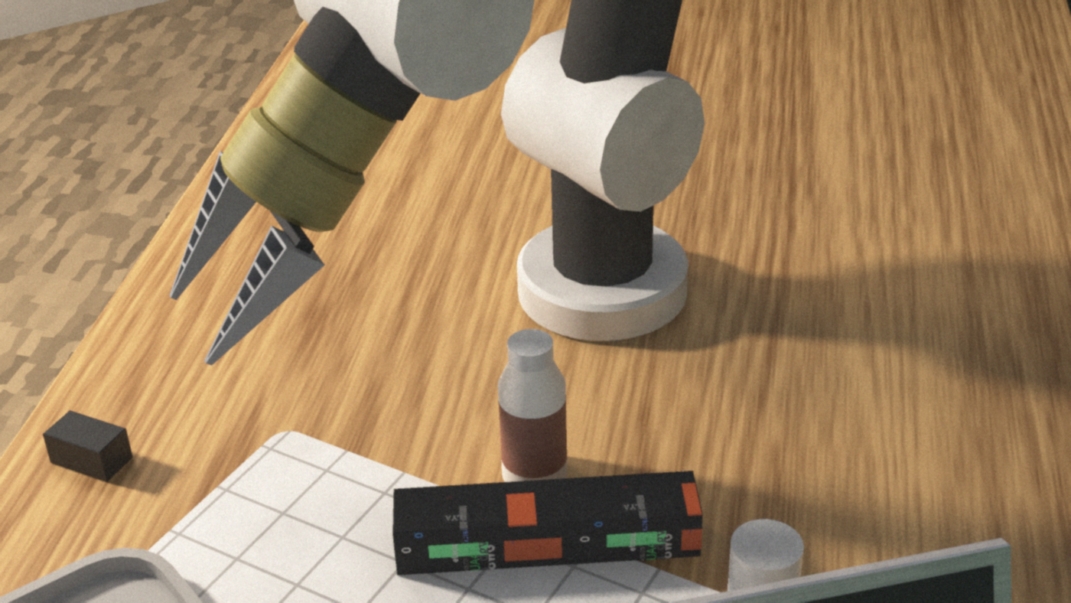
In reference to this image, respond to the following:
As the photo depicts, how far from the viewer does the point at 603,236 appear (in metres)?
1.16

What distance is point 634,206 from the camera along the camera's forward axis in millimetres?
1122

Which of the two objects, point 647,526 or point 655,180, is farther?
point 655,180

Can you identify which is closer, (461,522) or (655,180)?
(461,522)

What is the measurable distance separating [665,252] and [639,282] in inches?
1.85

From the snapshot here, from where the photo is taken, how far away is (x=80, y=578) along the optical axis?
973mm

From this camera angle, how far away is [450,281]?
1.25 meters

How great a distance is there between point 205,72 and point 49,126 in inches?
14.62

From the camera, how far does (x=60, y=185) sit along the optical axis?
117.89 inches

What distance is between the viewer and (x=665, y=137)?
1.11 meters

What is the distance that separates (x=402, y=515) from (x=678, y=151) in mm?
349

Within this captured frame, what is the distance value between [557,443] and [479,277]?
270mm

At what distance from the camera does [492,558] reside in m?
0.97

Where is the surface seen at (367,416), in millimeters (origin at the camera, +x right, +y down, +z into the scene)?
(-123, 84, 1114)

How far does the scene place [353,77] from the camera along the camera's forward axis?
90.0 cm

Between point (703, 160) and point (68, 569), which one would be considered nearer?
point (68, 569)

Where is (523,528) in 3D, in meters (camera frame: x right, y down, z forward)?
(-0.007, 0.143, 0.960)
